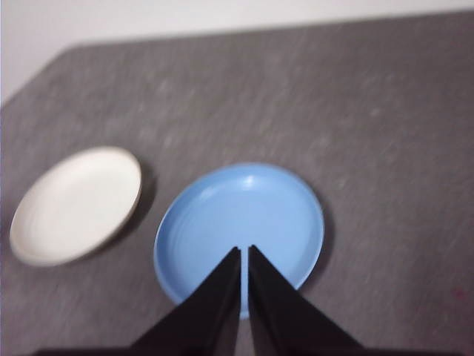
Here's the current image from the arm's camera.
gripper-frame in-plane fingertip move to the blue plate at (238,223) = 0.2 inches to the left, 5.2 inches down.
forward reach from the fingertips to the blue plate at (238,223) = 10.3 inches.
